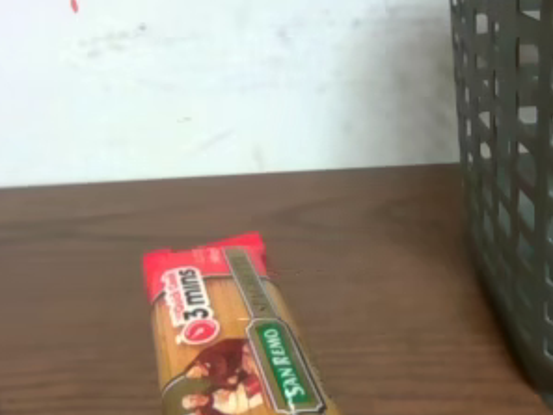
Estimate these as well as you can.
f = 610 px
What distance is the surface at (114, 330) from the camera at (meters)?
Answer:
0.423 meters
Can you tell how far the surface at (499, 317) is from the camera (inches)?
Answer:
14.6 inches
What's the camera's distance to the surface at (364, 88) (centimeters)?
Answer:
59.5 centimeters
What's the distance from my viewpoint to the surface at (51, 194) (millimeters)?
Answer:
636 millimeters
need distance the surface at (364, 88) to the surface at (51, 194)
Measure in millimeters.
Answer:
320 millimeters
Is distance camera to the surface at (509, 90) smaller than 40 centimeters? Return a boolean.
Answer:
true
